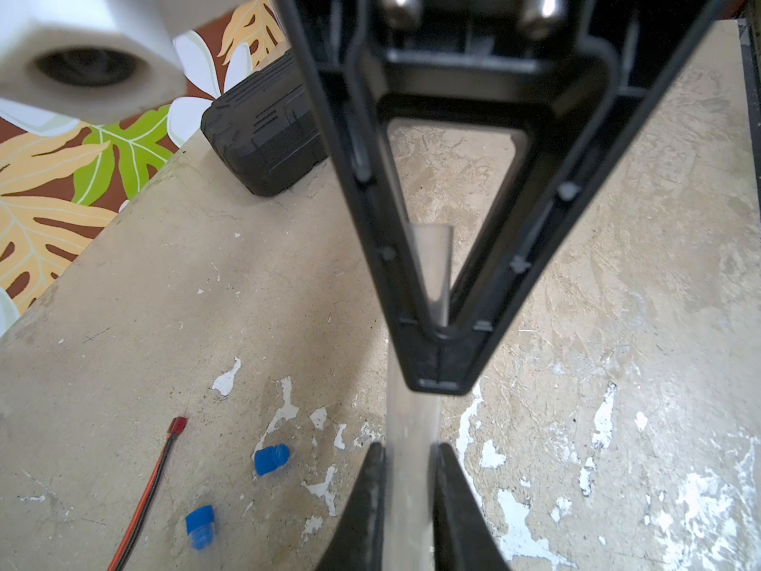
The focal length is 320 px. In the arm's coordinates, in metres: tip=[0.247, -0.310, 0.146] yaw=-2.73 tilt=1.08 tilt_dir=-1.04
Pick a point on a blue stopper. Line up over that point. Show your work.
Blue stopper: at (273, 457)
Where the gripper would land: (409, 462)
Offset right in the image ~ -0.126 m
Offset up in the image ~ 0.019 m
Image right, in the arm's axes = (cos(yaw), sin(yaw)) = (cos(-2.73), sin(-2.73)) = (-0.916, -0.400)
Image up, in the arm's axes = (-sin(yaw), cos(yaw)) = (0.400, -0.916)
Move = offset right * image right + offset up * image up = -0.126 * (-0.916, -0.400) + 0.019 * (0.400, -0.916) = (0.123, 0.033) m
Target = tip + move = (0.247, -0.310) + (0.123, 0.033) = (0.370, -0.277) m
Distance to move = sqrt(0.123**2 + 0.033**2) = 0.127 m
Lined up before moving (within 0.02 m)? 0.127 >= 0.02, so no
